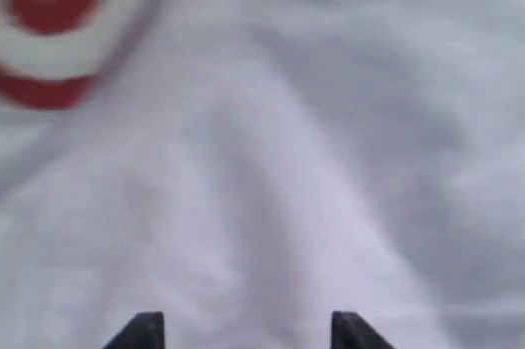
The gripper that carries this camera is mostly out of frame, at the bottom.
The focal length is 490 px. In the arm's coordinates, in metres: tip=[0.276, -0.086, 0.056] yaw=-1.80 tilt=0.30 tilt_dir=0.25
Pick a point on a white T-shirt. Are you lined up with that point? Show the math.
White T-shirt: pixel (281, 164)
Where the gripper would land: (274, 283)
Error right in the picture: about 0.002 m
Error up in the picture: about 0.046 m
Picture right, in the arm's axes = (cos(yaw), sin(yaw)) = (cos(-1.80), sin(-1.80)) = (-0.227, -0.974)
Picture up, in the arm's axes = (-sin(yaw), cos(yaw)) = (0.974, -0.227)
Move = error right * picture right + error up * picture up = 0.002 * (-0.227, -0.974) + 0.046 * (0.974, -0.227) = (0.044, -0.012) m
Target = tip + move = (0.276, -0.086) + (0.044, -0.012) = (0.320, -0.098) m
Length of the move = sqrt(0.044^2 + (-0.012)^2) = 0.046 m
Lined up (within 0.02 m)? 0.046 >= 0.02, so no
